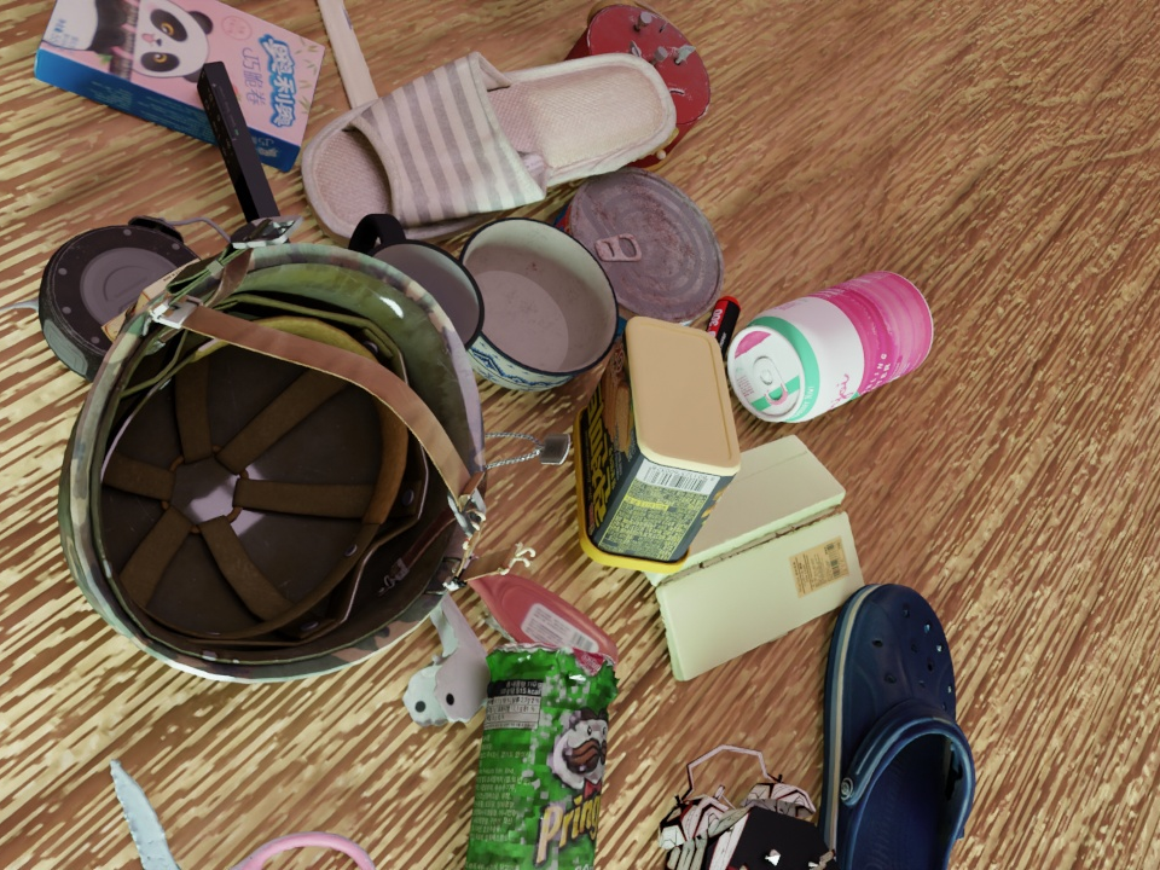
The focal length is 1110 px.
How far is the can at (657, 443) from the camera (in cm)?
70.6
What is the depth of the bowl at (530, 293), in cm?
74.0
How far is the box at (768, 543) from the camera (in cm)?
78.0
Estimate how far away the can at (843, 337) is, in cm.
86.8
